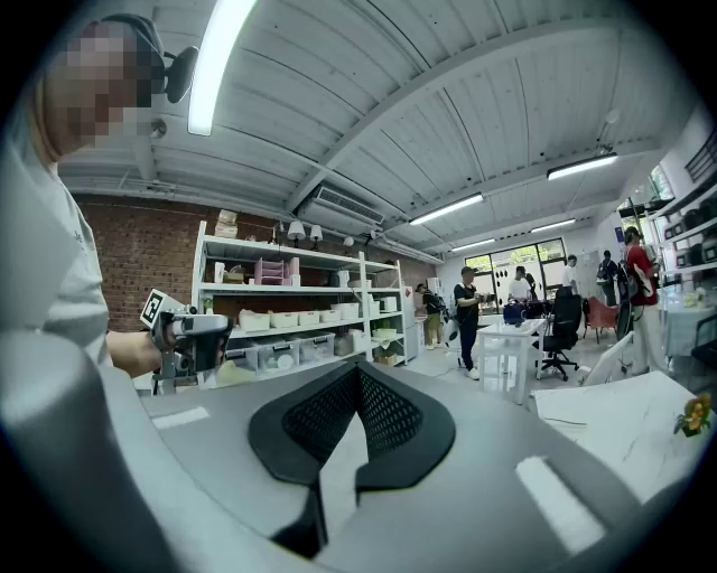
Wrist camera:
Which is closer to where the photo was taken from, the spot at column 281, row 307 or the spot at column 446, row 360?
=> The spot at column 281, row 307 is the nearer one.
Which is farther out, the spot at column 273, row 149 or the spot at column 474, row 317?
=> The spot at column 474, row 317, it's more distant.
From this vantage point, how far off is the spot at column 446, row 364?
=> It's about 270 cm away.
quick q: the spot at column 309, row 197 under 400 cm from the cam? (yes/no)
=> Yes.
